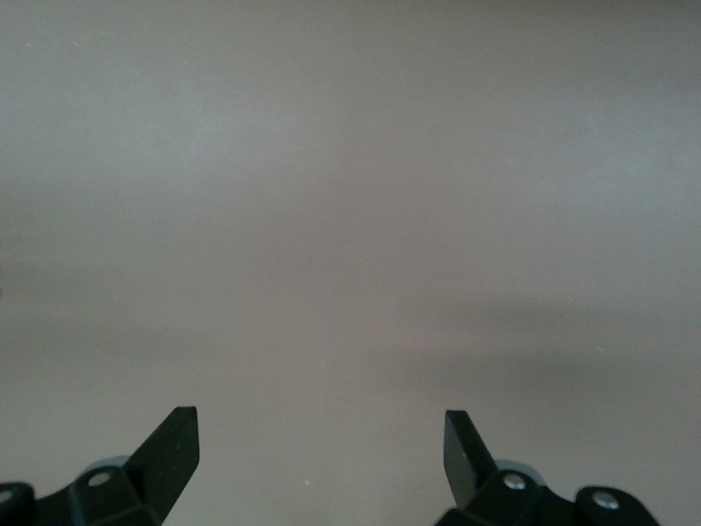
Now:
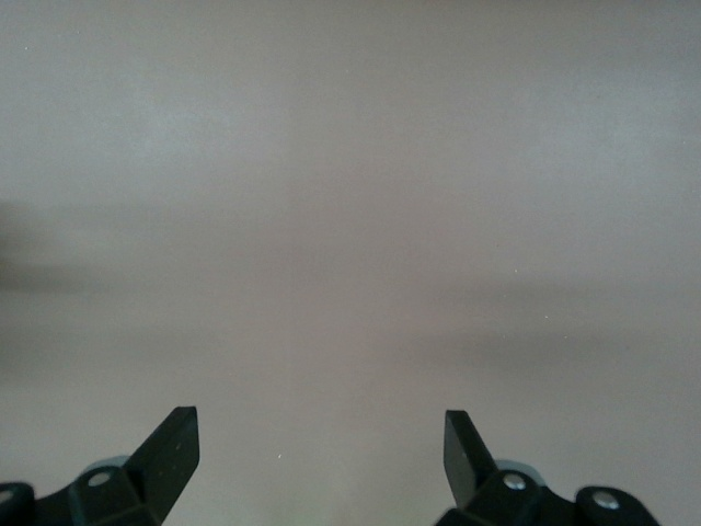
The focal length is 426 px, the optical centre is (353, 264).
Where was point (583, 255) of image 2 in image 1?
[643, 285]
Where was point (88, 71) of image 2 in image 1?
[138, 71]
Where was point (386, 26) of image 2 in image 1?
[448, 37]
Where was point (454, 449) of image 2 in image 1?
on the gripper
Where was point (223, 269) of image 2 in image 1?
[263, 280]
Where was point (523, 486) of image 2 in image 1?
on the gripper
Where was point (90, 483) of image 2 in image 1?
on the gripper
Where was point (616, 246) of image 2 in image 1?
[679, 276]
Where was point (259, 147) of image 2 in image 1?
[308, 155]
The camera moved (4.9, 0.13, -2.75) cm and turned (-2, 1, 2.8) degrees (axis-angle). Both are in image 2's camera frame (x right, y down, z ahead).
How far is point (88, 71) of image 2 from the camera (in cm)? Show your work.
Same point in image 1: (138, 71)
Lens distortion: small
Corrected for the turn = (138, 71) rotated by (2, -1, -2.8) degrees = (115, 62)
Parallax in x = 115 - 88 = 27 px
Pixels from centre = 115 - 353 = -238 px
Depth = (focal length * move right - pixels from centre * move ahead) / parallax = (426 * 4.9 - (-238) * (-2.75)) / 27 = (2087.4 - 654.5) / 27 = 1432.9 / 27 = 53.1 cm
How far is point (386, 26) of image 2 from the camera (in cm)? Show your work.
Same point in image 1: (448, 37)
Lens distortion: small
Corrected for the turn = (448, 37) rotated by (2, -1, -2.8) degrees = (430, 14)
Parallax in x = 430 - 386 = 44 px
Pixels from centre = 430 - 353 = 77 px
Depth = (focal length * move right - pixels from centre * move ahead) / parallax = (426 * 4.9 - 77 * (-2.75)) / 44 = (2087.4 - (-211.75)) / 44 = 2299.15 / 44 = 52.3 cm
